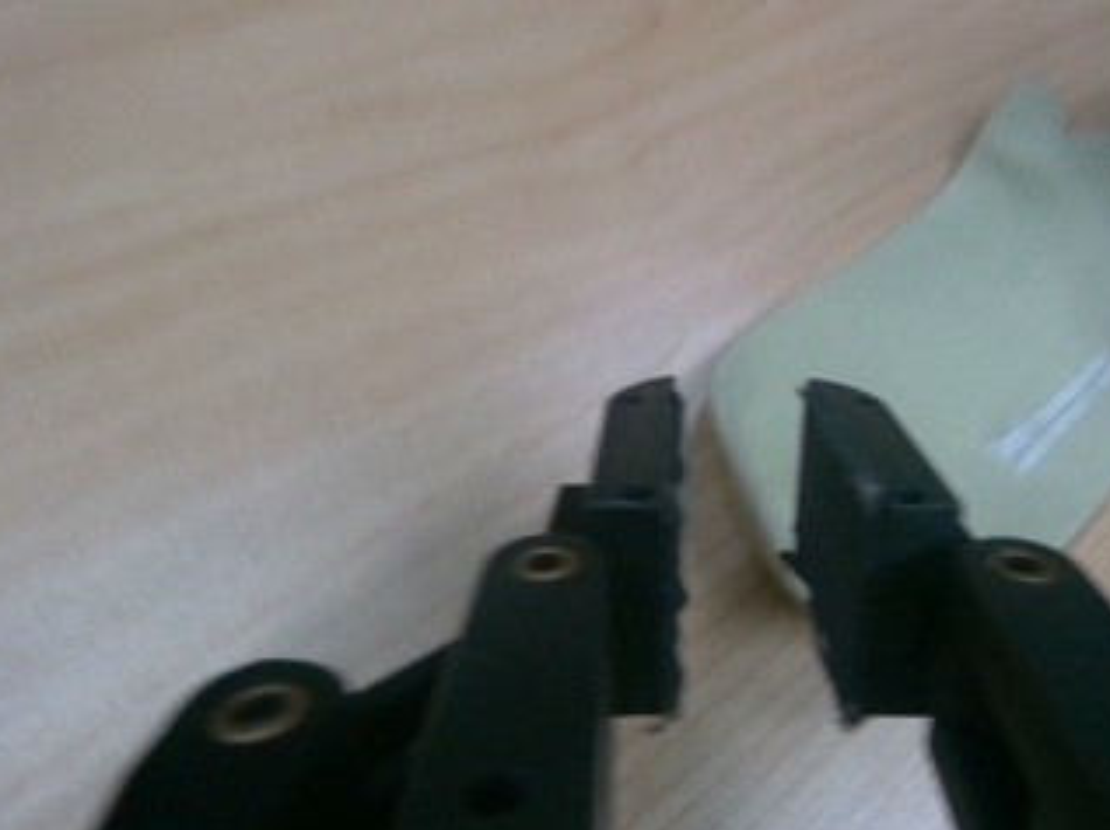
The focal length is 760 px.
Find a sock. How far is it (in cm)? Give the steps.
Position in the image: (996, 376)
Edge pixels: (879, 242), (1106, 495)
Span in pixels = sqrt((1106 - 879)^2 + (495 - 242)^2) = 340 px
Real span ≈ 8.2 cm
Distance = focal length * real span / span in pixels = 760 * 8.2 / 340 = 18.3 cm
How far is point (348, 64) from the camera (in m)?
0.194
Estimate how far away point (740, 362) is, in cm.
17.1
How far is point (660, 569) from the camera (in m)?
0.080
